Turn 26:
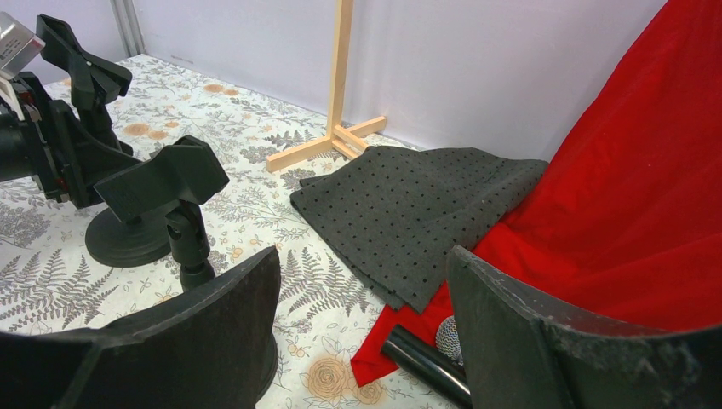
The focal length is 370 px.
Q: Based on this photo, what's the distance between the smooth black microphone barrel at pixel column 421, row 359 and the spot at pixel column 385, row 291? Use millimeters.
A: 97 mm
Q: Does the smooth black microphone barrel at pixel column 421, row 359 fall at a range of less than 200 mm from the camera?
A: no
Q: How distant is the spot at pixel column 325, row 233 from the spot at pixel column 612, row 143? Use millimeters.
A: 359 mm
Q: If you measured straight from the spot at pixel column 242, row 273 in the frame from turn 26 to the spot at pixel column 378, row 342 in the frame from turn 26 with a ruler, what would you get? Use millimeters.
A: 311 mm
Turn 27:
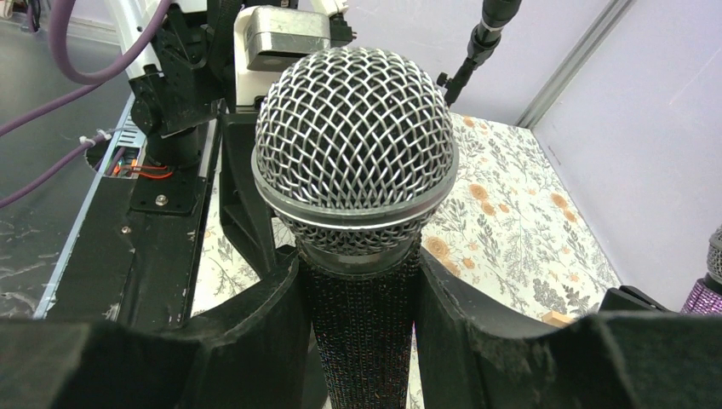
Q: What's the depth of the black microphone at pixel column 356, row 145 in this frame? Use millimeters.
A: 79 mm
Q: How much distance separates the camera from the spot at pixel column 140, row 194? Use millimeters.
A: 459 mm
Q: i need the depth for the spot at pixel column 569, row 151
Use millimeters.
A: 830 mm
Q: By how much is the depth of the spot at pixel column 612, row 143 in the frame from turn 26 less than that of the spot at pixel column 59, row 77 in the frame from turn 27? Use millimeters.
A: 135 mm
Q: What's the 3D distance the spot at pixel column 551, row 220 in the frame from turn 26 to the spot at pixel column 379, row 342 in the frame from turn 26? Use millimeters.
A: 281 mm
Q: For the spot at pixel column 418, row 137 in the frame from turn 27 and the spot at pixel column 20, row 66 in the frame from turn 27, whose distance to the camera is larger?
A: the spot at pixel column 20, row 66 in the frame from turn 27
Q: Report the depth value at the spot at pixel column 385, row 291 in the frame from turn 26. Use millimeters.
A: 432 mm
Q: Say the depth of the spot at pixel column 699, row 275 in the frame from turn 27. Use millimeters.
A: 572 mm
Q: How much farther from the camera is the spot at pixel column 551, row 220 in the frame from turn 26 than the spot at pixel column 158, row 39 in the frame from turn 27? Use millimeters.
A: 158 mm
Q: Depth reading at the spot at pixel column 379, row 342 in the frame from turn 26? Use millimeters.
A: 390 mm
